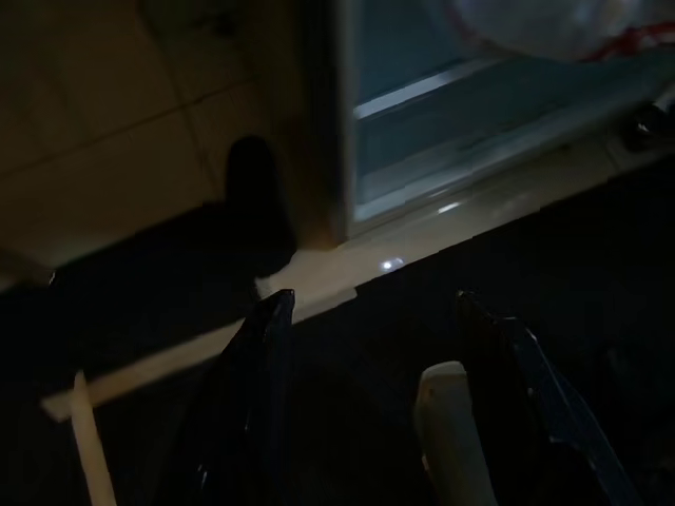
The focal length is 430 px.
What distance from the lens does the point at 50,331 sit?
62.1cm

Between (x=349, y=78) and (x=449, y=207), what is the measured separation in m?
0.419

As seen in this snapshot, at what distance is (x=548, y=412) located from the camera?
0.067 metres

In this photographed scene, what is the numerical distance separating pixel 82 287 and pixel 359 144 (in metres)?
0.495

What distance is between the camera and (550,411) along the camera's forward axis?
0.067 metres

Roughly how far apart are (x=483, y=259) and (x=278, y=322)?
588mm

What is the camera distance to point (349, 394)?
592 mm

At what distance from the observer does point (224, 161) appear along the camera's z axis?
68.3 cm

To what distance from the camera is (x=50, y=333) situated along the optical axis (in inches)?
24.41

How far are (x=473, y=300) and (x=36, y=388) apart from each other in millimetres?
711

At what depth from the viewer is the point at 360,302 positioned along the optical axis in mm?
623

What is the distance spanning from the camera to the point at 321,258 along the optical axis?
0.640 meters

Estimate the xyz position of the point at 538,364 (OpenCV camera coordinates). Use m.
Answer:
(0.035, 0.020, 0.075)

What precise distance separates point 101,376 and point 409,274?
46.9 cm

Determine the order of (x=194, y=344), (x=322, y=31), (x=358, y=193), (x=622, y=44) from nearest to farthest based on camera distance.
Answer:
(x=322, y=31), (x=622, y=44), (x=358, y=193), (x=194, y=344)

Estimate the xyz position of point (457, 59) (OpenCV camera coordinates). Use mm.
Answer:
(100, -165, 368)

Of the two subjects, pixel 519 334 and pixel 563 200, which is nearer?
pixel 519 334

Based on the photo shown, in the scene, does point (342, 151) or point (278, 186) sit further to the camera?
point (278, 186)

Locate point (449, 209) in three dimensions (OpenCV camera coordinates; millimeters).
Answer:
(166, -62, 654)

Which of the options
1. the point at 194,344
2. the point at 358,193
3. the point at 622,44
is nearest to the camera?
the point at 622,44

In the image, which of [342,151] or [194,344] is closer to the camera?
[342,151]

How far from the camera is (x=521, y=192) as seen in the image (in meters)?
0.659

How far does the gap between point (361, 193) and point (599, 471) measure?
19.22 inches
